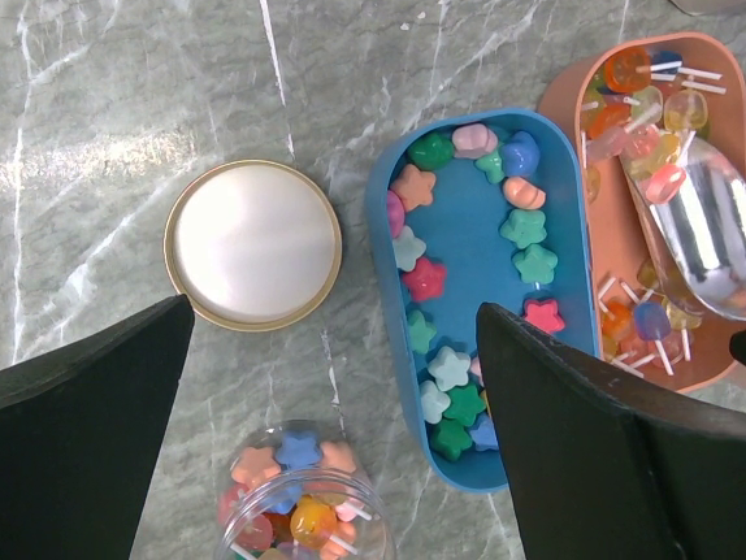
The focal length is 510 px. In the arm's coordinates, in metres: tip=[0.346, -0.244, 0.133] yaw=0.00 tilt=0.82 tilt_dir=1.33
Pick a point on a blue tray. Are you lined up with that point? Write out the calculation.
Blue tray: at (459, 228)
Going straight down, the gripper lands at: (285, 264)
Offset right in the image ≈ 0.093 m
Offset up in the image ≈ 0.019 m
Image right, in the arm's axes = (cos(yaw), sin(yaw)) = (cos(0.00), sin(0.00)) = (1.000, 0.000)
Image up, in the arm's axes = (-sin(yaw), cos(yaw)) = (0.000, 1.000)
Move = offset right × image right + offset up × image up = 0.093 × (1.000, 0.000) + 0.019 × (0.000, 1.000) = (0.093, 0.019) m
New position = tip + move = (0.346, -0.244) + (0.093, 0.019) = (0.439, -0.225) m
Length of the move = √(0.093² + 0.019²) = 0.095 m
Lined up (within 0.02 m)? 0.095 ≥ 0.02, so no
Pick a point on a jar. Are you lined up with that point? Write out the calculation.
Jar: at (296, 498)
Going straight down, the gripper lands at: (285, 264)
Offset right in the image ≈ 0.003 m
Offset up in the image ≈ -0.119 m
Image right, in the arm's axes = (cos(yaw), sin(yaw)) = (cos(0.00), sin(0.00)) = (1.000, 0.000)
Image up, in the arm's axes = (-sin(yaw), cos(yaw)) = (0.000, 1.000)
Move = offset right × image right + offset up × image up = 0.003 × (1.000, 0.000) + (-0.119) × (0.000, 1.000) = (0.003, -0.119) m
New position = tip + move = (0.346, -0.244) + (0.003, -0.119) = (0.349, -0.363) m
Length of the move = √(0.003² + (-0.119)²) = 0.119 m
Lined up (within 0.02 m)? 0.119 ≥ 0.02, so no
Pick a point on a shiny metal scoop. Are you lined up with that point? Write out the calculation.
Shiny metal scoop: at (712, 225)
Going straight down, the gripper lands at: (285, 264)
Offset right in the image ≈ 0.206 m
Offset up in the image ≈ 0.023 m
Image right, in the arm's axes = (cos(yaw), sin(yaw)) = (cos(0.00), sin(0.00)) = (1.000, 0.000)
Image up, in the arm's axes = (-sin(yaw), cos(yaw)) = (0.000, 1.000)
Move = offset right × image right + offset up × image up = 0.206 × (1.000, 0.000) + 0.023 × (0.000, 1.000) = (0.206, 0.023) m
New position = tip + move = (0.346, -0.244) + (0.206, 0.023) = (0.552, -0.221) m
Length of the move = √(0.206² + 0.023²) = 0.207 m
Lined up (within 0.02 m)? 0.207 ≥ 0.02, so no
